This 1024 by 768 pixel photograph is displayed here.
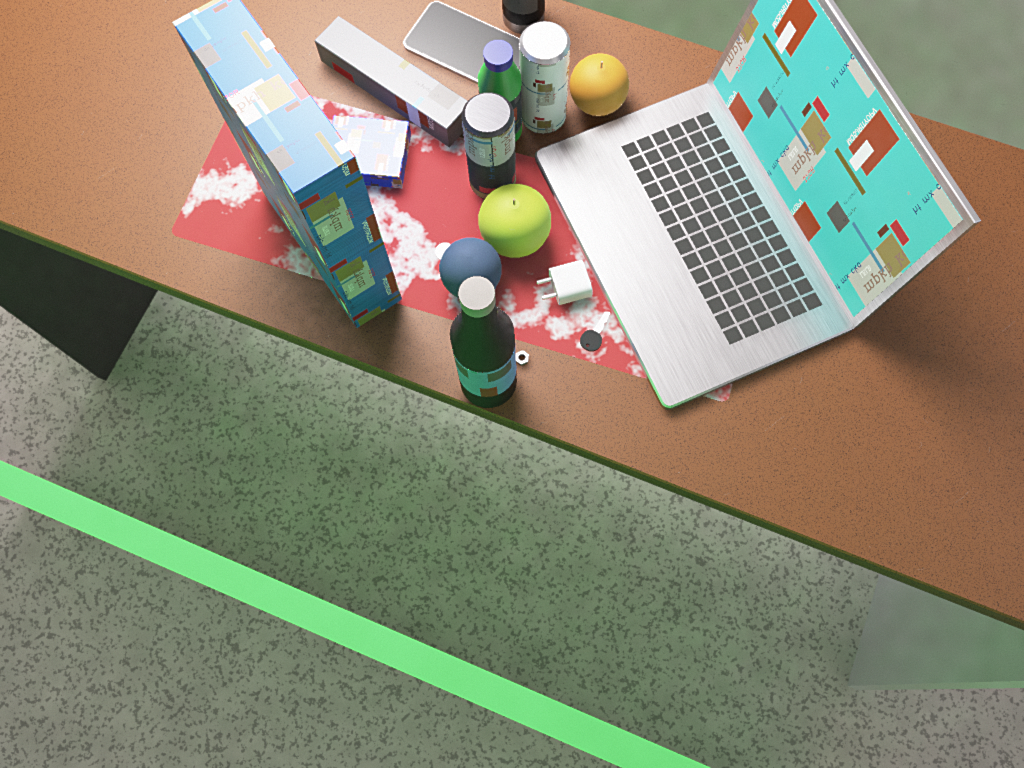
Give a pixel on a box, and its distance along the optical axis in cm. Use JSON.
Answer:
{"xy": [392, 80], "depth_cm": 107.4}

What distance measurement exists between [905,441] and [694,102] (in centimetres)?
44.6

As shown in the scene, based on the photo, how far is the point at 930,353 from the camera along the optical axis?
3.282 ft

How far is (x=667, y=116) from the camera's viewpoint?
1083mm

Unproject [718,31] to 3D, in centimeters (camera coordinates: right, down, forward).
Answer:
(32.2, -55.0, 147.2)

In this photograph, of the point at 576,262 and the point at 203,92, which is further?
the point at 203,92

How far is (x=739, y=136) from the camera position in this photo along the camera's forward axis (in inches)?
42.24

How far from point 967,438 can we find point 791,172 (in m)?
0.332

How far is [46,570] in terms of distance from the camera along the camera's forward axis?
180.3 cm

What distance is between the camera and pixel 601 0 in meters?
1.512

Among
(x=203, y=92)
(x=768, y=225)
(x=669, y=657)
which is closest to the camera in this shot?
(x=768, y=225)

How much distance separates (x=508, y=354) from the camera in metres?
0.870

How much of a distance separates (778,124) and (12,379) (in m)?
1.618

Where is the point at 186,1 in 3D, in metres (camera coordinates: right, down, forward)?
(-0.401, -0.471, 1.161)

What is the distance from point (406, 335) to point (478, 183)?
0.185 metres

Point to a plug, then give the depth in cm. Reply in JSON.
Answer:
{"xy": [568, 282], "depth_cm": 100.9}

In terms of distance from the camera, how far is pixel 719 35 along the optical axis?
148.0cm

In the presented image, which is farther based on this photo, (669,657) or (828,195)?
(669,657)

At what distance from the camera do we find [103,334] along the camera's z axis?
1851 mm
